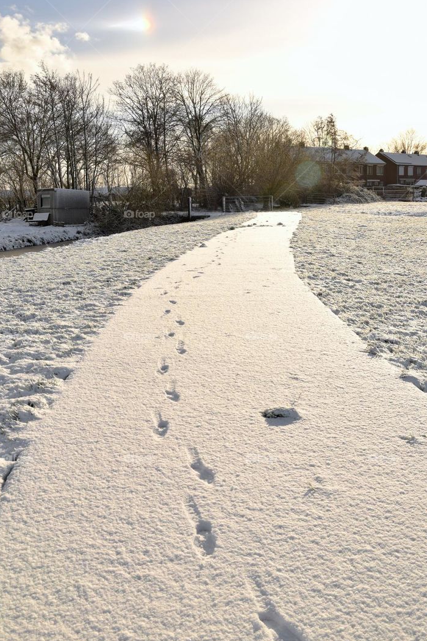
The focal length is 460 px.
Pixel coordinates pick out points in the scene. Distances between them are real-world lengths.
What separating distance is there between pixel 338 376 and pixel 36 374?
2504 mm

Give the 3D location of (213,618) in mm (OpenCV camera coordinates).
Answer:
(-1, 1033, 1641)

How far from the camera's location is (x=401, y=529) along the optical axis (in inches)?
79.4

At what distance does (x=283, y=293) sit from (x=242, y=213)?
23278 millimetres

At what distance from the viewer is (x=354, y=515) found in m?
2.11

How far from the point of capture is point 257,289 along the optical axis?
656cm

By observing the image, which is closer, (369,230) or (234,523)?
(234,523)

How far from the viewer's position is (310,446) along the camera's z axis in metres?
2.67

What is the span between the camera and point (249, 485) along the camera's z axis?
2354 millimetres

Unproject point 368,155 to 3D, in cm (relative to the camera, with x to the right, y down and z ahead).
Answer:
(2436, -2607, 7106)

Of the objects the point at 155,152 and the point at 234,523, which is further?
the point at 155,152

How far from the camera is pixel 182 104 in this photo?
127ft

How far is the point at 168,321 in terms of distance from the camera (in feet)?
17.1

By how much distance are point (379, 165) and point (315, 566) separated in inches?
3117

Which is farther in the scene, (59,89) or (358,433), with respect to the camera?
(59,89)

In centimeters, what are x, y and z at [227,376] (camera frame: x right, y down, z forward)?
(11, 44, 367)

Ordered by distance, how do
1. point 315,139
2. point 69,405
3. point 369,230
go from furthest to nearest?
point 315,139, point 369,230, point 69,405

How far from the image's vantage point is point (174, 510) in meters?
2.19

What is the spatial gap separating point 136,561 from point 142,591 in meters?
0.15

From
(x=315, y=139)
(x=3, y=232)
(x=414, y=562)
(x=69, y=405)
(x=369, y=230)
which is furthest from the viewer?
(x=315, y=139)

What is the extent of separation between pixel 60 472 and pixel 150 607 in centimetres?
106

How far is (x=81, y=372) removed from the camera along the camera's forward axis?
12.7 ft

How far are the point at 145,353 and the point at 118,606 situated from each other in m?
2.66
